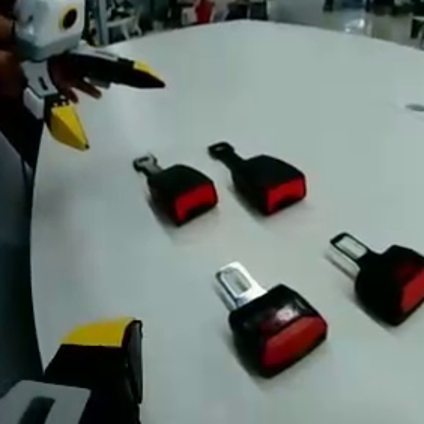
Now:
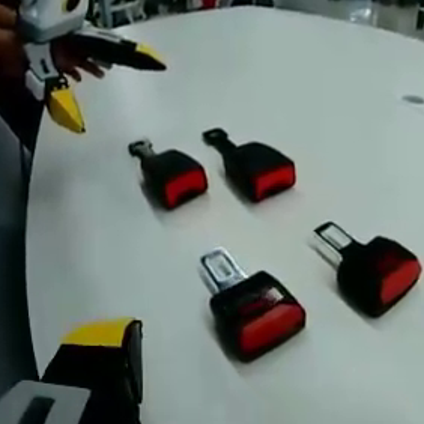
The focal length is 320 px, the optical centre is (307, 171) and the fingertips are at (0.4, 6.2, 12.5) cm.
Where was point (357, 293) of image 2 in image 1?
[376, 303]
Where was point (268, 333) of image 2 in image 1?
[290, 347]
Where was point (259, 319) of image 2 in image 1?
[281, 334]
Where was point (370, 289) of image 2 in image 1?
[390, 298]
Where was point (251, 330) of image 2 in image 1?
[273, 345]
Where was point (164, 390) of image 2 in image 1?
[171, 398]
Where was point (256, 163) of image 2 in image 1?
[265, 175]
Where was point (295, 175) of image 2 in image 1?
[305, 187]
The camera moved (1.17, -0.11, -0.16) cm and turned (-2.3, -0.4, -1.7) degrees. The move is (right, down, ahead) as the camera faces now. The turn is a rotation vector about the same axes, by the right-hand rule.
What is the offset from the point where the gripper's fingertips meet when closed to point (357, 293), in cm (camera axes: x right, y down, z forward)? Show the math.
Match in image 1: (376, 303)
Lens distortion: too large to triangulate
Depth ~ 21.6 cm
Right of the camera ~ 3.5 cm
Down from the camera ~ 8.8 cm
Offset = (right, down, depth) - fingertips = (3.5, 8.8, 21.6) - (0.4, 6.2, 12.5) = (3.1, 2.6, 9.1) cm
Between the fingers? no
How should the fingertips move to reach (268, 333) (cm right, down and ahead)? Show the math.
Match in image 1: (290, 347)
Lens distortion: large, but it mostly cancels out here
Without the rotation = (290, 347) rotated by (2.3, 0.4, 1.7) degrees = (288, 330)
Shift in x = 288 - 268 = 20 px
Pixels from centre = 288 - 307 = -19 px
Depth = (focal length * move right - pixels from centre * move ahead) / shift = (320 * 1.17 - (-19) * (-0.16)) / 20 = (374.4 - 3.04) / 20 = 371.36 / 20 = 18.6 cm
Right of the camera ~ -2.5 cm
Down from the camera ~ 10.4 cm
Offset = (right, down, depth) - fingertips = (-2.5, 10.4, 18.6) - (0.4, 6.2, 12.5) = (-2.9, 4.2, 6.1) cm
Between the fingers? no
